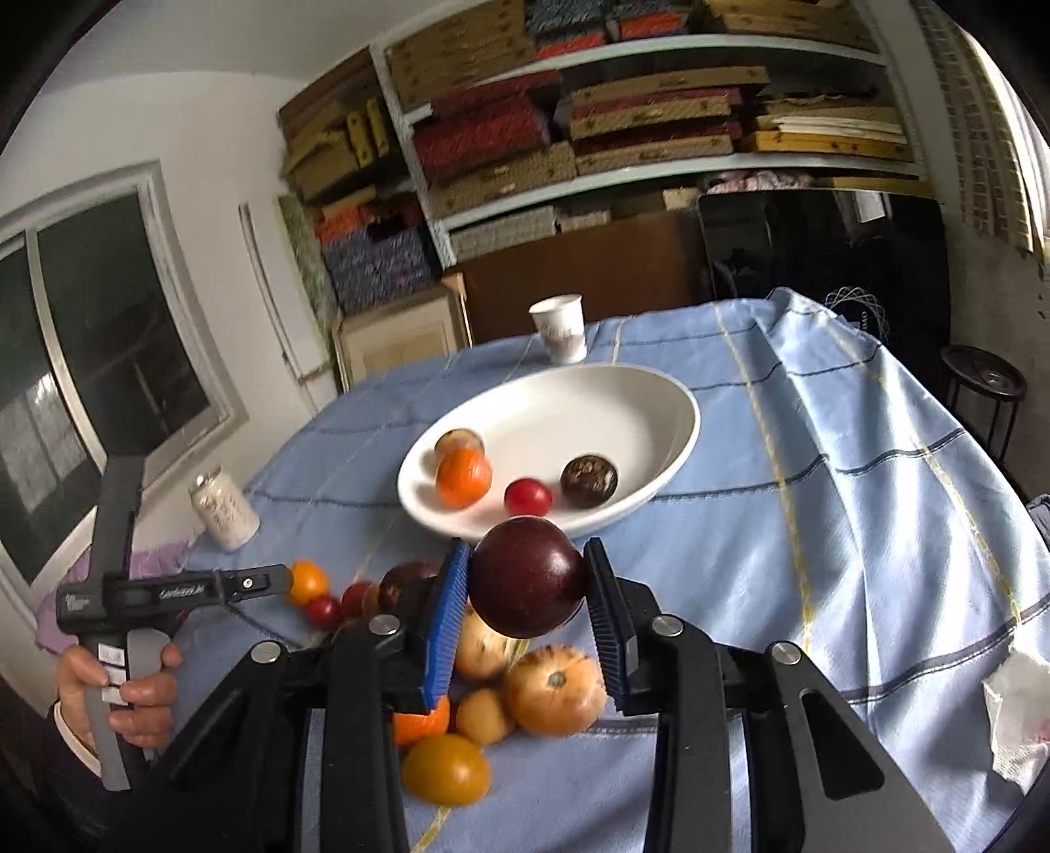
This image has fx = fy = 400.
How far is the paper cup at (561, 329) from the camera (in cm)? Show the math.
Actual size ≈ 6.2 cm
Edge pixels: (539, 332), (583, 327)
Apparent size = √((583 - 539)² + (332 - 327)²) = 44 px
Depth = focal length × actual size / apparent size = 400 × 6.2 / 44 = 56.4 cm
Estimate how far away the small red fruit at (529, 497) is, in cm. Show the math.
Actual size ≈ 3.3 cm
Edge pixels: (504, 496), (552, 498)
Apparent size = √((552 - 504)² + (498 - 496)²) = 48 px
Depth = focal length × actual size / apparent size = 400 × 3.3 / 48 = 27.5 cm
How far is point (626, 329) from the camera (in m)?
0.588
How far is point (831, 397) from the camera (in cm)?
30.0
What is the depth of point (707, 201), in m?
0.954
